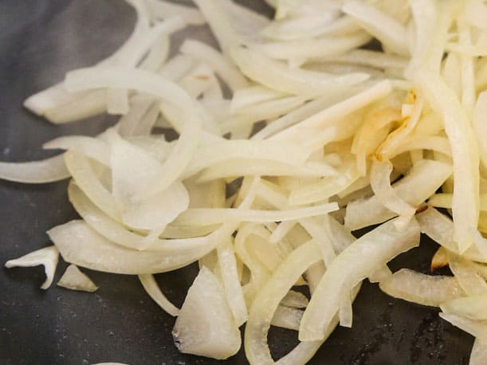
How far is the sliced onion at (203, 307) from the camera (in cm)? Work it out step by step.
Opposite edges: (204, 266), (204, 356)
Physical size ≈ 2.6 cm
Apparent size = 356 − 266 = 90 px
Focal length ≈ 2310 px
Distance = focal length × physical size ÷ apparent size = 2310 × 2.6 ÷ 90 = 66.7 cm
